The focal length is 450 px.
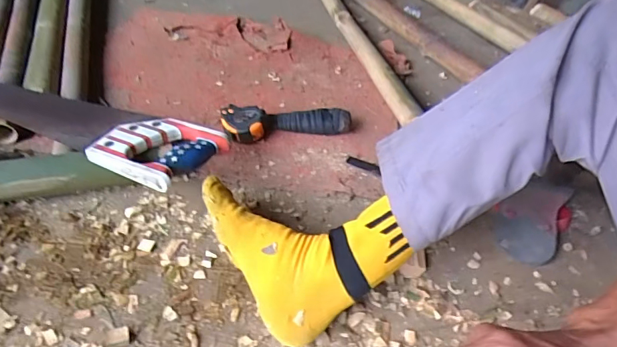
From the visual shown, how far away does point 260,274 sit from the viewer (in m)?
0.476

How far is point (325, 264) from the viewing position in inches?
18.15

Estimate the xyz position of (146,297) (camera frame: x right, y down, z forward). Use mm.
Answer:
(-182, 138, 501)

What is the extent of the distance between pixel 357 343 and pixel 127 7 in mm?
926

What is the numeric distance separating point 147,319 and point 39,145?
1.117 feet

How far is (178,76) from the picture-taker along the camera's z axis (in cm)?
83.0

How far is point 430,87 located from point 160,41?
544mm

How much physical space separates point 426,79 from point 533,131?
0.480 meters

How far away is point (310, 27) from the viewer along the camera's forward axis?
1.074 m

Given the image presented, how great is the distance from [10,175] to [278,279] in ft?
1.174

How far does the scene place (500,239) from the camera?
1.929 feet

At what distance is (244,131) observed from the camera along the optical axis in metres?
0.672

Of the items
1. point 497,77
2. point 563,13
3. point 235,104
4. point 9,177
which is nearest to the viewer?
point 497,77

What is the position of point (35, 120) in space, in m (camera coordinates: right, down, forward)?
(-0.369, -0.072, 0.604)

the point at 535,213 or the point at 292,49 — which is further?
the point at 292,49

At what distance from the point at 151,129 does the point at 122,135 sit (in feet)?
0.122

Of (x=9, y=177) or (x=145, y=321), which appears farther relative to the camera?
(x=9, y=177)

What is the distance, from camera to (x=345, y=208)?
0.625 m

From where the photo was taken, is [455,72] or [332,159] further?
[455,72]

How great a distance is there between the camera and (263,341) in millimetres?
476

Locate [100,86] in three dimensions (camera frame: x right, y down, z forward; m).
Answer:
(-0.360, -0.150, 0.773)

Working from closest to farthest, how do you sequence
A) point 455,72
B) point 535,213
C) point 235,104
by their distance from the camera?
point 535,213 < point 235,104 < point 455,72

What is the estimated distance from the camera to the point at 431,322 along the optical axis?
508 mm
